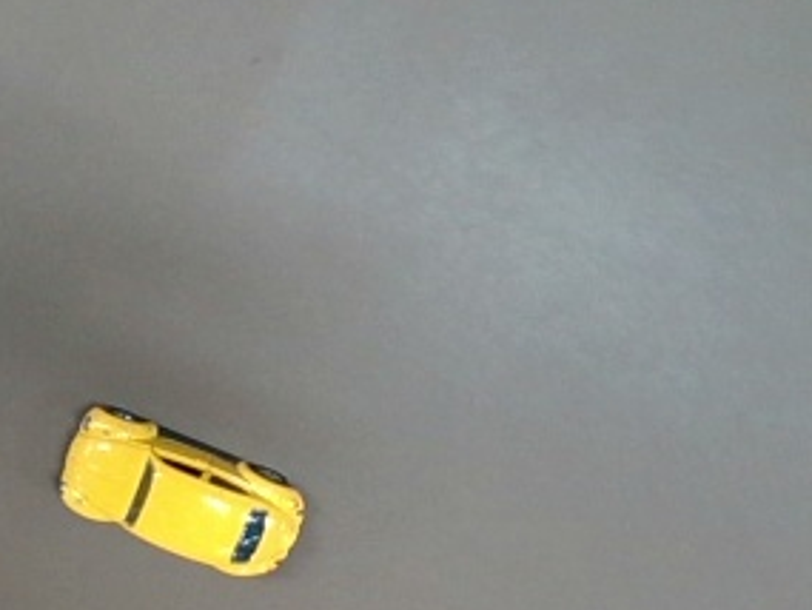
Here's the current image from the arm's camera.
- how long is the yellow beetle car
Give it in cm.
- About 10.3 cm.
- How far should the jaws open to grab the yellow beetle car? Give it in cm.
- About 4.6 cm.
